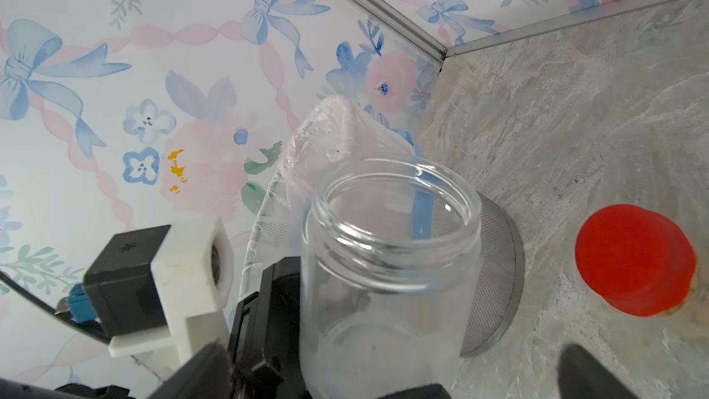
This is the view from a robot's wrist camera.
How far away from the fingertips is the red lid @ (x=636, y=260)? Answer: approx. 22.9 cm
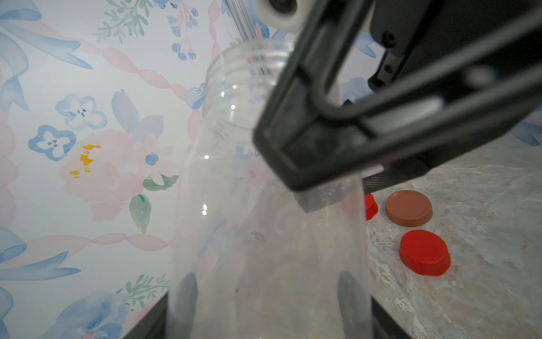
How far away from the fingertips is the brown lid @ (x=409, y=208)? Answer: approx. 42.9 cm
